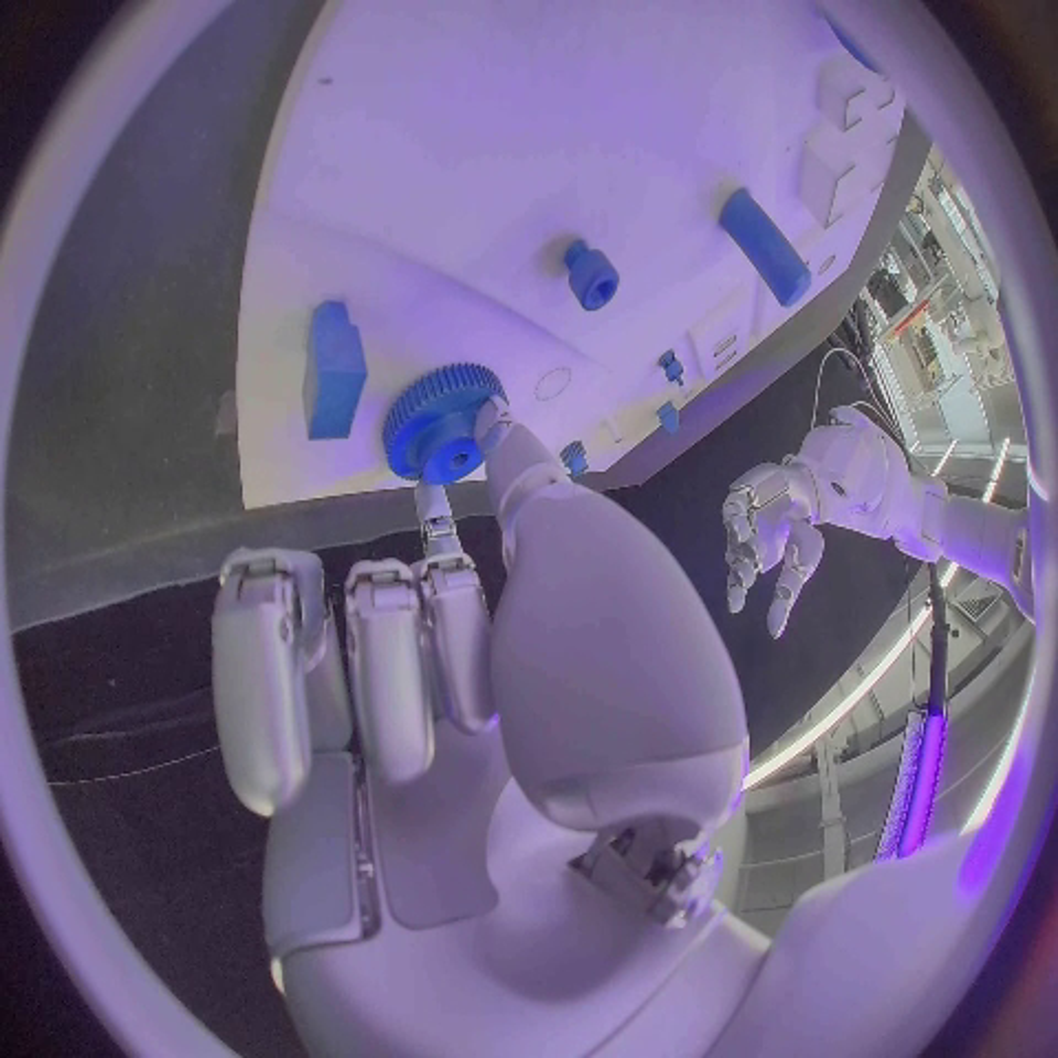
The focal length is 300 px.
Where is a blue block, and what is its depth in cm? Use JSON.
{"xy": [333, 366], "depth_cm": 5.8}
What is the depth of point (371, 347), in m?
0.085
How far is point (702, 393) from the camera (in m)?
0.316
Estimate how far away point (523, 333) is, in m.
0.117
